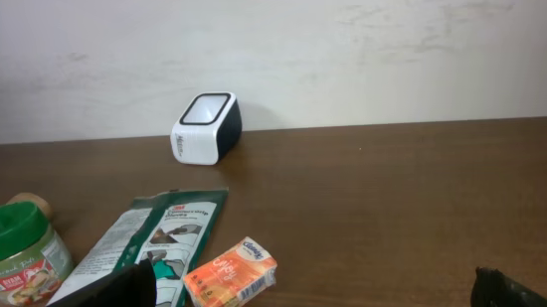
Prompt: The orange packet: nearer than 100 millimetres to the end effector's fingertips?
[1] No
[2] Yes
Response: 1

